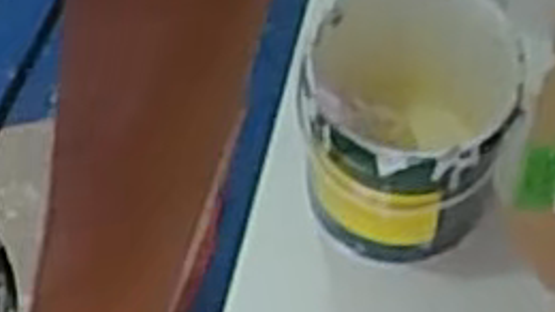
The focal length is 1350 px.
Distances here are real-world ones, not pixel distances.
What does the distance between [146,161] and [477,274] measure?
794mm

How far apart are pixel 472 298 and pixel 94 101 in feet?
2.568

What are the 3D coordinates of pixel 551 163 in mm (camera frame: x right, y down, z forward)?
(188, 5, 931)

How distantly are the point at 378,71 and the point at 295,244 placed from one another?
188mm

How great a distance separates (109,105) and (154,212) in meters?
0.036

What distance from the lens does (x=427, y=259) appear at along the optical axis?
1.236 meters

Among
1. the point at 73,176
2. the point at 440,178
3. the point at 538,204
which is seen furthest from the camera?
the point at 440,178

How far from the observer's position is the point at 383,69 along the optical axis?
45.85 inches

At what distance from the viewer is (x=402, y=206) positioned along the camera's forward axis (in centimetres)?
110.0

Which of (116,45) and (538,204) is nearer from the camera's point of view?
(116,45)

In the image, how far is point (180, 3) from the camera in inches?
16.79

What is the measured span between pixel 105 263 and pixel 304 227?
868mm

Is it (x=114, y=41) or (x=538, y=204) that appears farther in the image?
(x=538, y=204)

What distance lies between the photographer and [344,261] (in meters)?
1.232

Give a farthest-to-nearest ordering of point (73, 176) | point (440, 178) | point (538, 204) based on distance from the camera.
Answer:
1. point (440, 178)
2. point (538, 204)
3. point (73, 176)

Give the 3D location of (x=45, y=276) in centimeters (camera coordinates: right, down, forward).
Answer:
(-6.9, 3.6, 40.1)

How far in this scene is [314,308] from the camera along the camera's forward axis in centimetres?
121.1

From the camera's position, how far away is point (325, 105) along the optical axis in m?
1.051

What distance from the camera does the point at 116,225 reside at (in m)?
0.398

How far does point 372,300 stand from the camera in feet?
3.942

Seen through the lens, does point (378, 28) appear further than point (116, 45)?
Yes

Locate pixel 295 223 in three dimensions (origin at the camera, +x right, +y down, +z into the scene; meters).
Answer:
(0.017, 0.063, 1.258)

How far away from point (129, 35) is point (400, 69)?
0.761 meters
